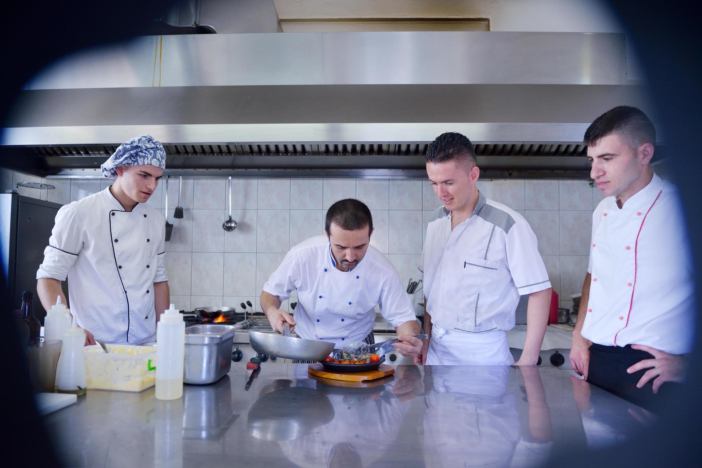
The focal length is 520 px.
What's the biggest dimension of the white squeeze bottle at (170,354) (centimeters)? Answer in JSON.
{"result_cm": 22}
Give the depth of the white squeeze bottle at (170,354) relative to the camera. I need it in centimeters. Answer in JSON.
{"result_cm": 117}
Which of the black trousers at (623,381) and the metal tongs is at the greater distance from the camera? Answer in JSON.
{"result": "metal tongs"}
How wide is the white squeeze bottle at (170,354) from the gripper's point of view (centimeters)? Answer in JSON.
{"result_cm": 7}
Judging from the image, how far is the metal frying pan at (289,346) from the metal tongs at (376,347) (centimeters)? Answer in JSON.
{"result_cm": 31}
